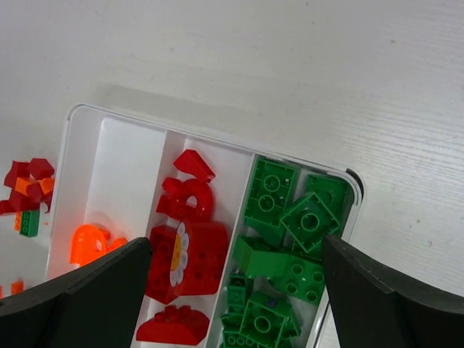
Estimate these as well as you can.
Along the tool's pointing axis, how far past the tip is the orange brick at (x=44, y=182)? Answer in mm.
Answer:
161
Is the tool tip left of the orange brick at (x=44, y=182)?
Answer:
No
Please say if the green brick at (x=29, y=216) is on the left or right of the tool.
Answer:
left
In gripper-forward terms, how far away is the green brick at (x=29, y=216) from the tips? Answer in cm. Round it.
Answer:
14
